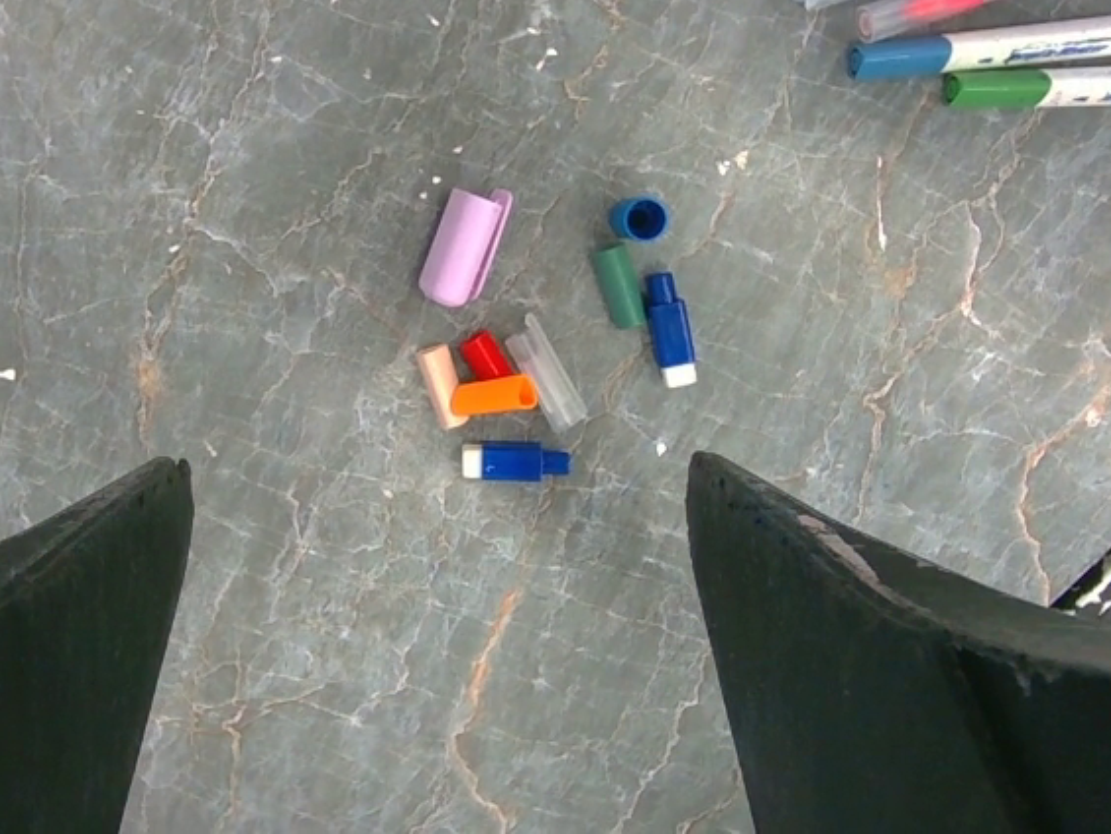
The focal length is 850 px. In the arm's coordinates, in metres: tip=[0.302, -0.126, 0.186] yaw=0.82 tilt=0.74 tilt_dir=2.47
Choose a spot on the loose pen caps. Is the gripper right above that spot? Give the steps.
Loose pen caps: pixel (494, 396)
Going straight down, the gripper lands at: (474, 348)
Gap right in the picture ≈ 0.007 m
Gap up in the picture ≈ -0.017 m
Picture right, in the arm's axes = (cos(yaw), sin(yaw)) = (cos(0.82), sin(0.82)) = (0.682, 0.731)
Picture up, in the arm's axes = (-sin(yaw), cos(yaw)) = (-0.731, 0.682)
Move = gap right × picture right + gap up × picture up = 0.007 × (0.682, 0.731) + (-0.017) × (-0.731, 0.682) = (0.017, -0.006) m
Goal = tip + move = (0.302, -0.126) + (0.017, -0.006) = (0.319, -0.132) m
Length of the move = √(0.017² + (-0.006)²) = 0.018 m
Lined up (within 0.02 m)? 0.018 < 0.02, so yes
